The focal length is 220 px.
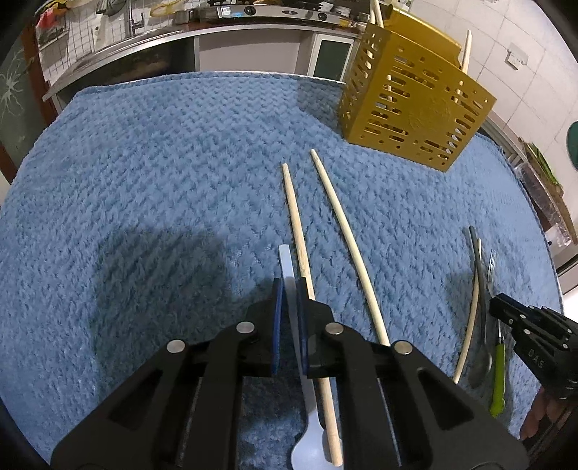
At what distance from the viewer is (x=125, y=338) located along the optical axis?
9.5 centimetres

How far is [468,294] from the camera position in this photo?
0.15m

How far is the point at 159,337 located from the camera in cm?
10.1

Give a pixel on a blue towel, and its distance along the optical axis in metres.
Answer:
(151, 173), 0.155 metres

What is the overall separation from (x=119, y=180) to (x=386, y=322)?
0.23m

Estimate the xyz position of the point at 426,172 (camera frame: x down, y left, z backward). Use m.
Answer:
(-0.068, -0.161, -0.219)

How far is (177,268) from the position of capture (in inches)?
4.87

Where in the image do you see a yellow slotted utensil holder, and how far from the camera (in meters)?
[415,105], 0.165 meters

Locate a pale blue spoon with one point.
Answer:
(309, 444)

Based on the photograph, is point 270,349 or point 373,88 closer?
point 270,349

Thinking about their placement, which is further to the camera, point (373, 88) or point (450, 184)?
point (450, 184)

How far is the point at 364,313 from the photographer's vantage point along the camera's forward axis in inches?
5.08

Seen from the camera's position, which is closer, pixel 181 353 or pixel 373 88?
pixel 181 353

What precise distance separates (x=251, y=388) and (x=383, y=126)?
0.797 ft

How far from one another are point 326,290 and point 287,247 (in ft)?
0.12

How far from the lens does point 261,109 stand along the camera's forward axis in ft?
0.73

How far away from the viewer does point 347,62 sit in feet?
3.34

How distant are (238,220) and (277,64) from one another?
3.641ft

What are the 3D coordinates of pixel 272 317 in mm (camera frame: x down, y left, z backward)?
(36, 7, -87)

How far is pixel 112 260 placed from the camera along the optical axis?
0.380 ft
